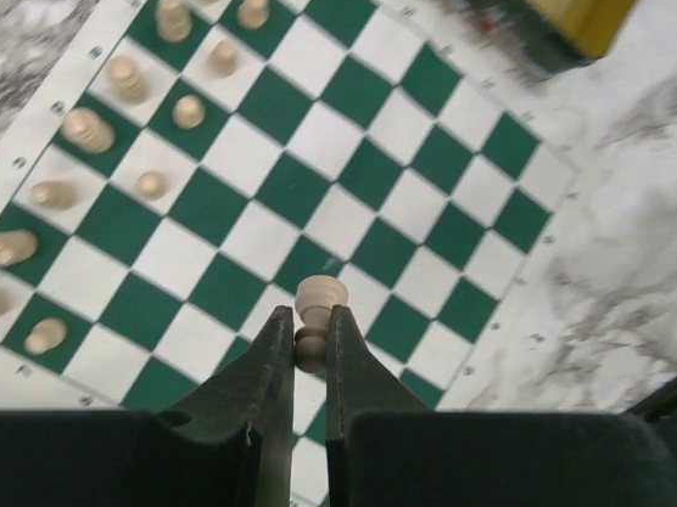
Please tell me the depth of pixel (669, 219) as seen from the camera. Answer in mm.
406 mm

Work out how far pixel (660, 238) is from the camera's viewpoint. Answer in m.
0.406 m

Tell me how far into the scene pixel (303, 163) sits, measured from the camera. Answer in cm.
32.9 cm

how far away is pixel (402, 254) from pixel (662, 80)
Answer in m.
0.245 m

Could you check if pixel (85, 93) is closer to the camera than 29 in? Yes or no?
yes

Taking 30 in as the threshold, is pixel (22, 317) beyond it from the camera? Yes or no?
no

